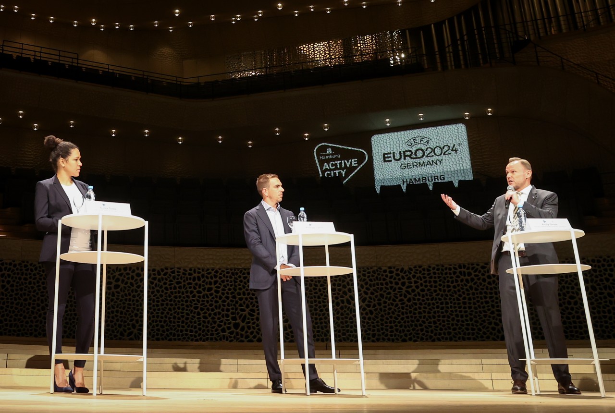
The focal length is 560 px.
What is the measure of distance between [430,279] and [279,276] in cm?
451

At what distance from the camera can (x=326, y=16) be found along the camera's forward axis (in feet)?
36.6

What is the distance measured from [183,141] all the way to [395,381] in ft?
24.8

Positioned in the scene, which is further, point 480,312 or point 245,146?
point 245,146

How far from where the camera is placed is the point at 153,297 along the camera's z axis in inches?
283

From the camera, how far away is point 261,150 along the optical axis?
35.6ft

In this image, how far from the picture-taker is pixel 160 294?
7.20m

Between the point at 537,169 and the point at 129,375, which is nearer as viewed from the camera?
the point at 129,375

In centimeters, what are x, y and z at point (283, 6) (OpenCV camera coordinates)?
(-47, -386, 1087)

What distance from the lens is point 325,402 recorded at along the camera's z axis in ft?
7.27

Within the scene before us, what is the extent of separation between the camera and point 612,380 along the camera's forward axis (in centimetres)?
354

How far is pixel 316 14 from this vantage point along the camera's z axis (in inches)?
440

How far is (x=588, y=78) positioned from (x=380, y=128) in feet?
11.3

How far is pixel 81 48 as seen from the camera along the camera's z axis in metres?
10.9

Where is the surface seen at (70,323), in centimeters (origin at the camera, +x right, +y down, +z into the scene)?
(-288, 142, 682)

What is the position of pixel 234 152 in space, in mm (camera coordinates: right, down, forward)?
(-1419, -1038, 10875)

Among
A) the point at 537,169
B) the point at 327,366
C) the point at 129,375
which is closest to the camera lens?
the point at 129,375

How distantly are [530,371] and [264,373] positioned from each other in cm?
210

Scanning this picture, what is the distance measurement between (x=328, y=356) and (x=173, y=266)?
246 cm

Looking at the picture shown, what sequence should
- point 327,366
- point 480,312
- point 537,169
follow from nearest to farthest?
point 327,366, point 480,312, point 537,169

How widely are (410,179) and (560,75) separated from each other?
291 cm

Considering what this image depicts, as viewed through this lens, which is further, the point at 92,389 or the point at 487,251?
the point at 487,251

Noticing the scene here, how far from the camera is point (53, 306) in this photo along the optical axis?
2771 millimetres
